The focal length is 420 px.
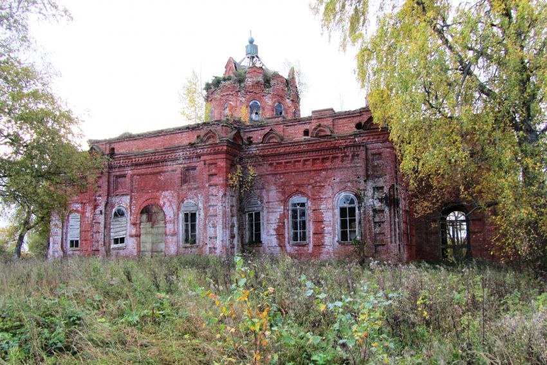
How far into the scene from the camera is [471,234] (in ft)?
50.8

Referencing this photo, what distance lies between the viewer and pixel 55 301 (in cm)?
705

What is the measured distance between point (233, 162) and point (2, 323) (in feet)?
36.6

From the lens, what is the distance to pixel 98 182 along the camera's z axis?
62.1ft

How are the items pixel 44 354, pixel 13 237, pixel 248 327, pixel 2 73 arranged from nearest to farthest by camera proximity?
pixel 248 327 → pixel 44 354 → pixel 2 73 → pixel 13 237

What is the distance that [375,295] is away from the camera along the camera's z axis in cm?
605

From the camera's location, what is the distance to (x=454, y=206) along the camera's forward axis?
52.9 feet

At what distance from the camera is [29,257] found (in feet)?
60.1

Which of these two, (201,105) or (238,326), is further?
(201,105)

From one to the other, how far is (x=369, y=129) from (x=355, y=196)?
2426 millimetres

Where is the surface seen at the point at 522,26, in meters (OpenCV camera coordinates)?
(5.32, -3.32, 9.00)

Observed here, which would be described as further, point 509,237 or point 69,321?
point 509,237

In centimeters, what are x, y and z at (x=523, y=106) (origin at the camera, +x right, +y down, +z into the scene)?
(546, -166, 921)

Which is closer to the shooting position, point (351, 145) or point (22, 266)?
point (22, 266)

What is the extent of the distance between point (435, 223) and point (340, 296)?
10.2 m

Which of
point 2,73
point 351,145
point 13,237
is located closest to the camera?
point 2,73

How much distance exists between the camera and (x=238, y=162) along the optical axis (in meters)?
17.1

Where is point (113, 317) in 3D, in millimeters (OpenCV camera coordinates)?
(-2586, 2185, 6816)

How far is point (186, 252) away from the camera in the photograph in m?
16.7

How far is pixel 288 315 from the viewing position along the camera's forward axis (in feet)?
20.4

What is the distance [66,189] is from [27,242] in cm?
2064

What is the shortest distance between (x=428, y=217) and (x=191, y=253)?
9.22 m

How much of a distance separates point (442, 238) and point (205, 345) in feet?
43.5
